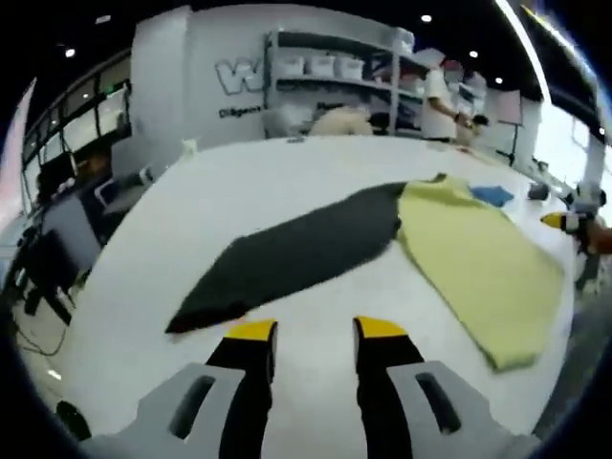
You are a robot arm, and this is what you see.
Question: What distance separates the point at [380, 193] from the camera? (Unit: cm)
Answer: 35.7

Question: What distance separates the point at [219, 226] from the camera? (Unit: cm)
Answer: 28.5

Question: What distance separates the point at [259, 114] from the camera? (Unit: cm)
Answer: 220.0

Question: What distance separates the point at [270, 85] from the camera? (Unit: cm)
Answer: 200.7

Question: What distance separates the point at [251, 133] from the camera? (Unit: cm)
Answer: 229.4

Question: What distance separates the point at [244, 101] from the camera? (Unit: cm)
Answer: 204.4

